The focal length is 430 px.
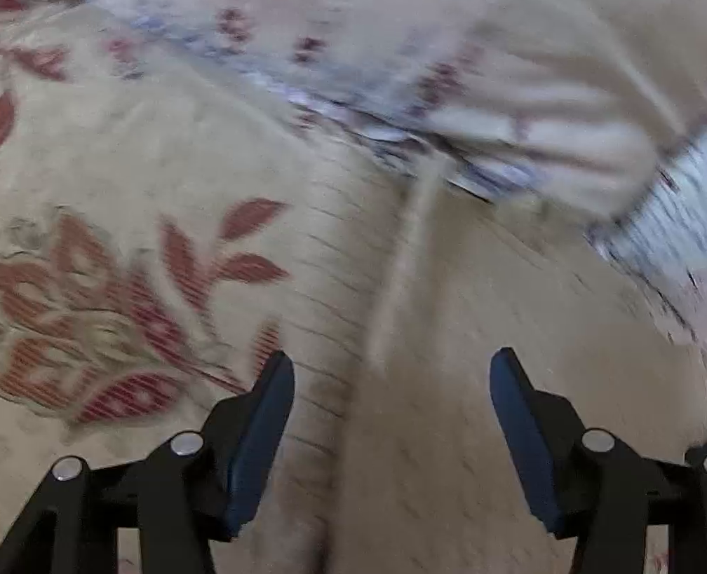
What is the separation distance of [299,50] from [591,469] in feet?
0.63

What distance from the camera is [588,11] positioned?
147 millimetres

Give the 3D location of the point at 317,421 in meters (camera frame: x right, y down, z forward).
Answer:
(-0.013, 0.048, 0.147)

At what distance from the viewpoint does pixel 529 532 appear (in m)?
0.17

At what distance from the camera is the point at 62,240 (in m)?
0.13

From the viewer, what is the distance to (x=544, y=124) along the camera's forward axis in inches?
8.35

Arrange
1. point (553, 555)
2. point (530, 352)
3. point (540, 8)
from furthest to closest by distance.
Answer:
point (530, 352), point (553, 555), point (540, 8)

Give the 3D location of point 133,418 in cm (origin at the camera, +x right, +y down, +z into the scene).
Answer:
(-6.9, 4.2, 11.9)

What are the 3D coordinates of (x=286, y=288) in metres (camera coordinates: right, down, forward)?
(-0.027, 0.001, 0.172)

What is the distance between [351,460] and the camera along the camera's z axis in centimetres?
14.6

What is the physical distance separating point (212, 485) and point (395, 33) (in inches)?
7.03

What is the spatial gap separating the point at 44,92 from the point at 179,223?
0.299 ft

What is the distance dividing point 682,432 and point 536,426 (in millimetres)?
378

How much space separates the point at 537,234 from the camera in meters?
0.28

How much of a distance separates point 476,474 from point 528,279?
0.442 feet

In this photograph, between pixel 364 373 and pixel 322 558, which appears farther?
pixel 364 373

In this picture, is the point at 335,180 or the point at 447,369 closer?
the point at 447,369

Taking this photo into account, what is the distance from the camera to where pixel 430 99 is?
19.7 centimetres

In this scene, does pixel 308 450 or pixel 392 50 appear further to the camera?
pixel 392 50

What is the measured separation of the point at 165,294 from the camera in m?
0.14

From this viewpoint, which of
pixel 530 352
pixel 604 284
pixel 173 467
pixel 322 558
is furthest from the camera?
pixel 604 284

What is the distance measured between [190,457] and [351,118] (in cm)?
20.1

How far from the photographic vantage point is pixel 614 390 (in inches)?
10.75
